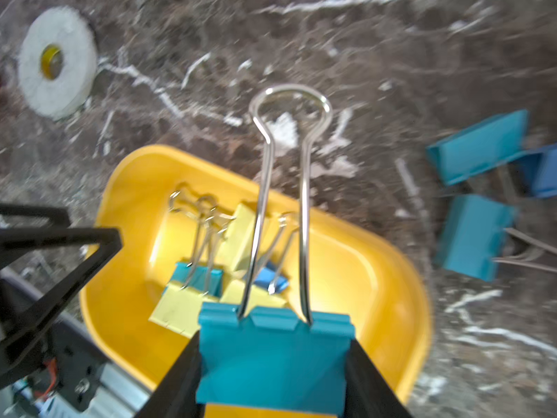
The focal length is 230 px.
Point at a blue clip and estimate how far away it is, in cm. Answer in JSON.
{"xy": [486, 145], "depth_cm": 16.0}
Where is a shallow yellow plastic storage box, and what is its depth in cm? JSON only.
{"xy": [365, 280], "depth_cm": 19.5}
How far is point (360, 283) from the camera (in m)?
0.196
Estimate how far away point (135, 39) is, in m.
0.261
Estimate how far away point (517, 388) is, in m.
0.172
